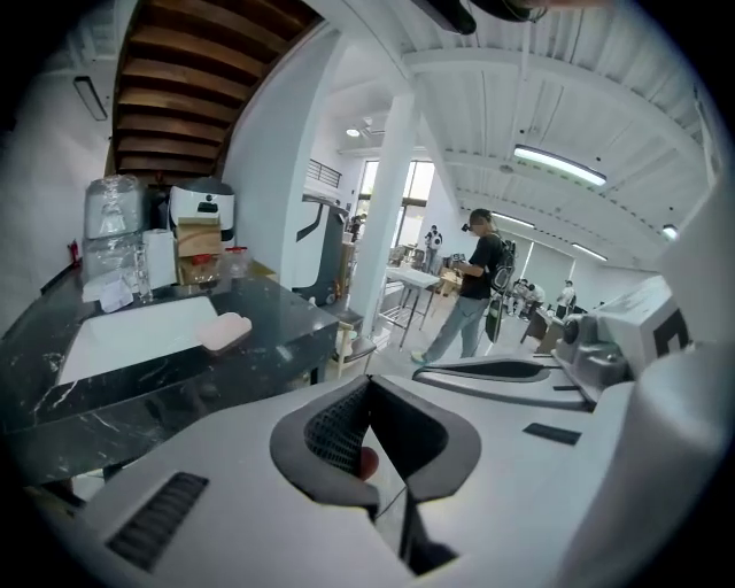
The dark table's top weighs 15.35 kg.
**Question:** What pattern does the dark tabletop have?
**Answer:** white marble-like veins

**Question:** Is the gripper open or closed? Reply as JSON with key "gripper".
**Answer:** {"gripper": "open"}

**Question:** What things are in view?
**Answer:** table, staircase, pillar, people, ceiling lights, gripper

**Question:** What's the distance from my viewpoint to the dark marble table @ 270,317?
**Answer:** Its depth is about 46 centimeters.

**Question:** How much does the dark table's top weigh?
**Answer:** 15.35 kg

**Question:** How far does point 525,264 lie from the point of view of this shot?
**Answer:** Around 437 centimeters.

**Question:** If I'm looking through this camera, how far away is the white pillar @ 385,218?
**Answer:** I'd say 156 centimeters.

